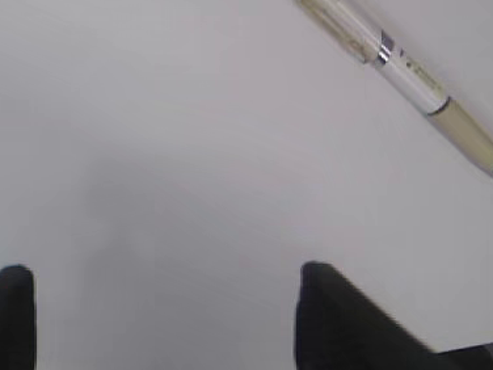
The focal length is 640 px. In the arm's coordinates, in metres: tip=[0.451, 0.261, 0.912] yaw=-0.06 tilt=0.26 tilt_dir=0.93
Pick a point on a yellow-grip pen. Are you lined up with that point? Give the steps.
Yellow-grip pen: at (397, 68)
Going straight down, the gripper lands at: (111, 160)
Offset right in the image ≈ 0.120 m
Offset up in the image ≈ 0.038 m
Image right, in the arm's axes = (cos(yaw), sin(yaw)) = (cos(-0.06), sin(-0.06)) = (0.998, -0.060)
Image up, in the arm's axes = (-sin(yaw), cos(yaw)) = (0.060, 0.998)
Move = offset right × image right + offset up × image up = 0.120 × (0.998, -0.060) + 0.038 × (0.060, 0.998) = (0.122, 0.031) m
New position = tip + move = (0.451, 0.261) + (0.122, 0.031) = (0.573, 0.292) m
Length of the move = √(0.122² + 0.031²) = 0.126 m
Lined up (within 0.02 m)? 0.126 ≥ 0.02, so no
